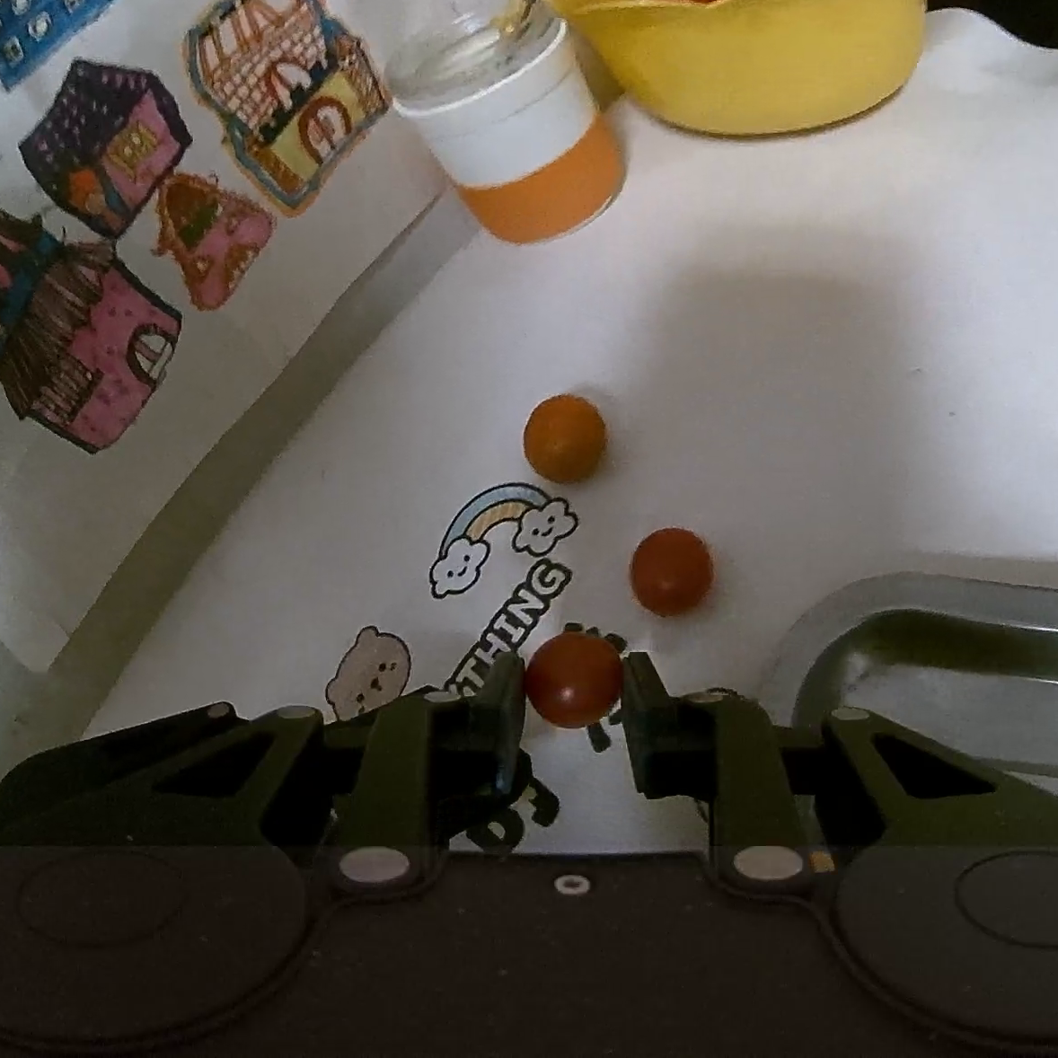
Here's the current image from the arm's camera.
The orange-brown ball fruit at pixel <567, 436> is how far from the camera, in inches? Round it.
The z-distance from the camera to the orange-brown ball fruit at pixel <567, 436> is 9 in.
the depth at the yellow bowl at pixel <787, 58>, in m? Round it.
The estimated depth of the yellow bowl at pixel <787, 58> from the camera is 0.22 m.
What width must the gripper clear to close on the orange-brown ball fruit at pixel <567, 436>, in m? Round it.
The orange-brown ball fruit at pixel <567, 436> measures 0.03 m across.
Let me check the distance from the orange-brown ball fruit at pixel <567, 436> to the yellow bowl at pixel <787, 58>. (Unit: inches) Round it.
The actual distance between the orange-brown ball fruit at pixel <567, 436> and the yellow bowl at pixel <787, 58> is close to 7 in.
